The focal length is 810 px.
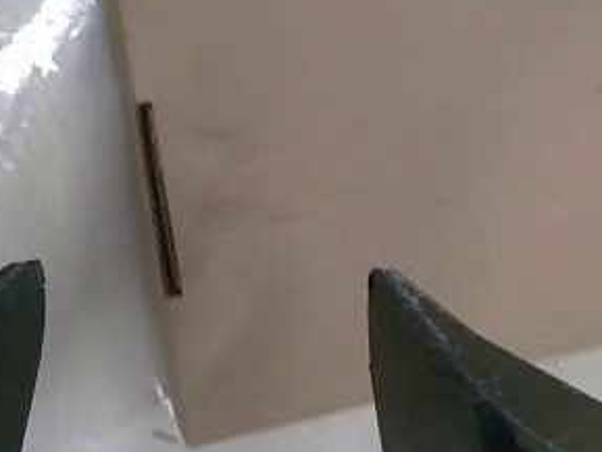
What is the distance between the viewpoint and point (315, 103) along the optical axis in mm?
213

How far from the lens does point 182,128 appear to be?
20.4 cm

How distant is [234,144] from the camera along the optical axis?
0.208 meters

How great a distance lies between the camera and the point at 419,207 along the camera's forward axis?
224 millimetres

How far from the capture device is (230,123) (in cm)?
20.7

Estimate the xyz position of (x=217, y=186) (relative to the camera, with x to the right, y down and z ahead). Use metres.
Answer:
(-0.022, -0.010, 0.208)

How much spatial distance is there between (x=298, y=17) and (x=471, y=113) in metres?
0.055

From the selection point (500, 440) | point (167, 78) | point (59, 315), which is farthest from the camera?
point (59, 315)

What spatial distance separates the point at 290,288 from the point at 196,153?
0.043m

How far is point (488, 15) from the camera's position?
0.735 ft

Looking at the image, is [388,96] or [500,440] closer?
[500,440]

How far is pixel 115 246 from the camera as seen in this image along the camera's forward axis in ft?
0.765

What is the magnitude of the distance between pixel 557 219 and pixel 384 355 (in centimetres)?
11.9

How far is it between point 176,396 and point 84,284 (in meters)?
0.043

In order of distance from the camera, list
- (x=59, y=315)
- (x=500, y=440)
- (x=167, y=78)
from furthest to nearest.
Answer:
(x=59, y=315), (x=167, y=78), (x=500, y=440)

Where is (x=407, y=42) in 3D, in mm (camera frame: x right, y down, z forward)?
(29, -50, 218)

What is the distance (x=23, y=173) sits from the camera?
224 millimetres

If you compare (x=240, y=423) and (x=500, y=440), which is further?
(x=240, y=423)

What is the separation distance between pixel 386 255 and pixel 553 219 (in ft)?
0.168

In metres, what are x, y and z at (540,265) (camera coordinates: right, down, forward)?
(0.067, 0.011, 0.236)

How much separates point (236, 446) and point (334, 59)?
11.9 cm

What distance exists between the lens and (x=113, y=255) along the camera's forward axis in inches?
9.18
